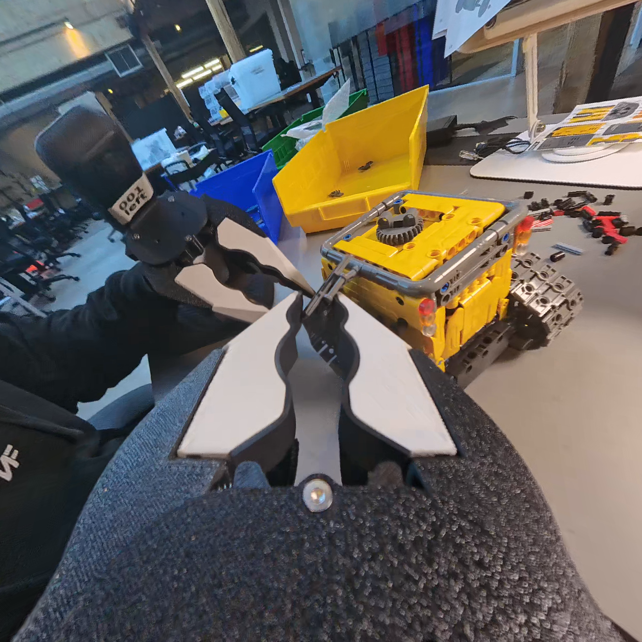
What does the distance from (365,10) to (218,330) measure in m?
5.676

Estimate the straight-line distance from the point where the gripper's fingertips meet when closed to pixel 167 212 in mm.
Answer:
168

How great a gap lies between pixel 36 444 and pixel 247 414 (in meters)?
0.268

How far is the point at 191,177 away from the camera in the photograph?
77.70 inches

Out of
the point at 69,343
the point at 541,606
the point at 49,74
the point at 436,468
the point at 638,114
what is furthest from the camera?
the point at 49,74

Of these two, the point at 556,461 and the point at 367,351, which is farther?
the point at 556,461

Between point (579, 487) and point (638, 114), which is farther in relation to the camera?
point (638, 114)

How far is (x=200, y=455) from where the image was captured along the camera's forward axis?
62 millimetres

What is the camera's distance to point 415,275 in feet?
0.459

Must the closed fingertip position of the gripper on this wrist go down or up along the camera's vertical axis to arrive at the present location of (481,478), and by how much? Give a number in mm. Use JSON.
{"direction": "down", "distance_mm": 48}

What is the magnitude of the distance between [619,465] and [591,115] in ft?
1.737

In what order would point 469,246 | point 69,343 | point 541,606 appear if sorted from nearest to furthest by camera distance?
1. point 541,606
2. point 469,246
3. point 69,343

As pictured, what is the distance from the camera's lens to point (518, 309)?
7.32 inches

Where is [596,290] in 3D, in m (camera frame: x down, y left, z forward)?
(-0.024, -0.223, 0.218)

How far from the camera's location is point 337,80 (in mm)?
4928

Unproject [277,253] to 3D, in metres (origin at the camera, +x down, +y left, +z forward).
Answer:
(-0.056, 0.036, 0.223)

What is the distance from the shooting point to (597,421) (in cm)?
16.2

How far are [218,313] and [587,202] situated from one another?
386 mm

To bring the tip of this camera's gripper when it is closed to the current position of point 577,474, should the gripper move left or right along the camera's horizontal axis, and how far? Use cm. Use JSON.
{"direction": "right", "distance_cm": 14.2}

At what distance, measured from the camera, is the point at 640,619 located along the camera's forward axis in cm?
11.2

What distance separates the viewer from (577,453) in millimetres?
155

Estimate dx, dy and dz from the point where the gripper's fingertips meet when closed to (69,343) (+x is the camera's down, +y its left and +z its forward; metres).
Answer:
(0.042, 0.306, 0.175)

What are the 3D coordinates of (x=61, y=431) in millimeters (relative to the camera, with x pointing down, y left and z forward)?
(100, 236, 244)

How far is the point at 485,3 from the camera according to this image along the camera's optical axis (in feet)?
0.949

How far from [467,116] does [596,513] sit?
11.680ft

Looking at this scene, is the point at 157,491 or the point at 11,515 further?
the point at 11,515

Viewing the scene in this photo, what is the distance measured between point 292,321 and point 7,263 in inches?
182.81
